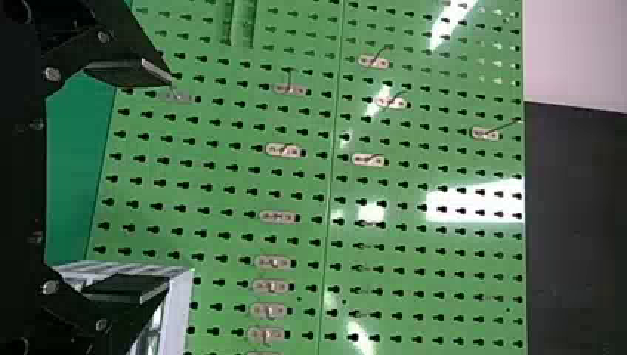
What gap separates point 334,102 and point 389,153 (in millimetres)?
178

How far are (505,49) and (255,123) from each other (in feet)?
2.271

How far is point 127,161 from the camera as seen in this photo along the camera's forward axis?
0.691m

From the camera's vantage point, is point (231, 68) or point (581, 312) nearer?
point (231, 68)

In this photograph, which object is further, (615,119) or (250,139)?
(615,119)

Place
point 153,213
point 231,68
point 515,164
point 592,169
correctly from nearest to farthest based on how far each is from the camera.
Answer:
point 153,213, point 231,68, point 515,164, point 592,169

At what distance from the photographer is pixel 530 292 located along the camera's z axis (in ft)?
2.736

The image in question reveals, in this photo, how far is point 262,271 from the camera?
69.6 centimetres

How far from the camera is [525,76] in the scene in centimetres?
98.9

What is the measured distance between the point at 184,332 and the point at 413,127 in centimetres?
68.1

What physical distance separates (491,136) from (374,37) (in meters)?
0.388

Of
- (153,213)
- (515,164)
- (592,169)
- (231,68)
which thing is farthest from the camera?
(592,169)

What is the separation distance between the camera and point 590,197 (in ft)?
2.931

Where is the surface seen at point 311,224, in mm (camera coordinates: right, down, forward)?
(-3, 100, 722)

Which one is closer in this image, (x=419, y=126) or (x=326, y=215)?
(x=326, y=215)

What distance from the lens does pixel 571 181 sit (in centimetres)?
89.1

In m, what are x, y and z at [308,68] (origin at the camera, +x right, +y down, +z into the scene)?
(-0.010, -0.268, 0.769)

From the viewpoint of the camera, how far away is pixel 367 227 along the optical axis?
73.8 centimetres

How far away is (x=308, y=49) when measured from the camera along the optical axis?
776mm

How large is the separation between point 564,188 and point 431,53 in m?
0.534

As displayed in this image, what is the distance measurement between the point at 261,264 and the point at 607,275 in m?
0.938

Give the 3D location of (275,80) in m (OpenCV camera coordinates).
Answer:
(-0.087, -0.235, 0.756)

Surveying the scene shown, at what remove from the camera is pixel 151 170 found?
2.280 feet
